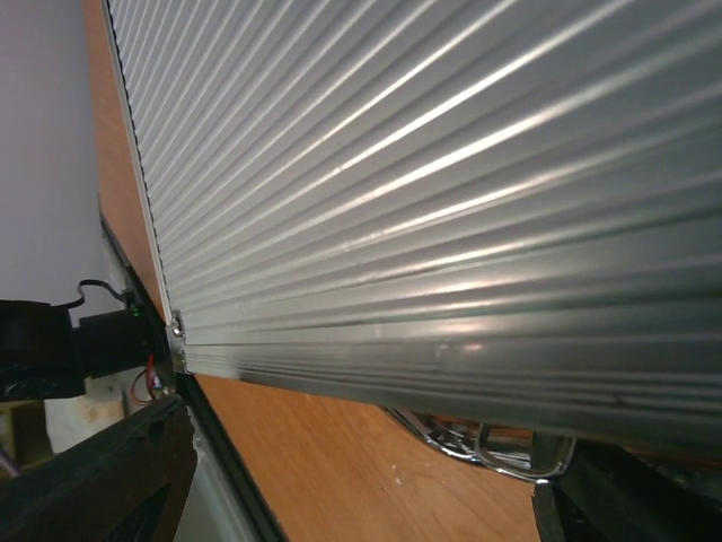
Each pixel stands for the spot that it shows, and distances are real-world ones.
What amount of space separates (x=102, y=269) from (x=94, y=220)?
0.089 meters

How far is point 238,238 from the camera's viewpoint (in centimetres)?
8.8

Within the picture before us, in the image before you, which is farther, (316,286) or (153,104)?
(153,104)

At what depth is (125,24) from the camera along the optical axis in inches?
5.00

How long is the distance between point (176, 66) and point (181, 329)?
70 mm

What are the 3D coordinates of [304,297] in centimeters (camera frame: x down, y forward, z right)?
(0.5, 7.2, -0.9)

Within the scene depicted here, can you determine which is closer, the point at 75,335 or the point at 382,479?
the point at 382,479

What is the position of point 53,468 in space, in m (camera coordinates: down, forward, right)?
(0.027, 0.059, -0.042)

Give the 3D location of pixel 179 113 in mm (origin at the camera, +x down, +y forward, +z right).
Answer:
(-36, 103, -42)

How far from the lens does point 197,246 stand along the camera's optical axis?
0.106m

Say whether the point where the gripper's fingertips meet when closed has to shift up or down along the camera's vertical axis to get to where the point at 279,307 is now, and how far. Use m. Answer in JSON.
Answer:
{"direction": "up", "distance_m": 0.026}

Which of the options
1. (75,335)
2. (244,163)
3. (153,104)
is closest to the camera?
(244,163)

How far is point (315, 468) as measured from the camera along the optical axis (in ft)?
0.709

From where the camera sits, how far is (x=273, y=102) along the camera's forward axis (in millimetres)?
70

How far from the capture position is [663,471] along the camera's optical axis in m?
0.086

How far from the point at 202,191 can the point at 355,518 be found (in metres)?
0.161

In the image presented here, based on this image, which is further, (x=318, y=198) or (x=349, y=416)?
(x=349, y=416)

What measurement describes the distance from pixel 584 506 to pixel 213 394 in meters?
0.299

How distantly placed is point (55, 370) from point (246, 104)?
419 mm

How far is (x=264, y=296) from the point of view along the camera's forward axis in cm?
8.2

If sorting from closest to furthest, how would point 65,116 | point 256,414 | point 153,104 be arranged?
point 153,104
point 256,414
point 65,116

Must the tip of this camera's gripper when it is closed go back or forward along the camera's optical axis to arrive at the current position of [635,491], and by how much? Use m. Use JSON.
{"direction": "back", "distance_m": 0.035}

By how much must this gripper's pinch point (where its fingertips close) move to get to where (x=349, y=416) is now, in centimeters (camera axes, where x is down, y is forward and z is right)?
(2.8, 8.7, -0.6)

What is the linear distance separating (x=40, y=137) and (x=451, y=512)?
0.681 metres

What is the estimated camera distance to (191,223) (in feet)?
0.355

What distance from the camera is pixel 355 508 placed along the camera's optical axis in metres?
0.191

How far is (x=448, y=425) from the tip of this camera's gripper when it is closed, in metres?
0.041
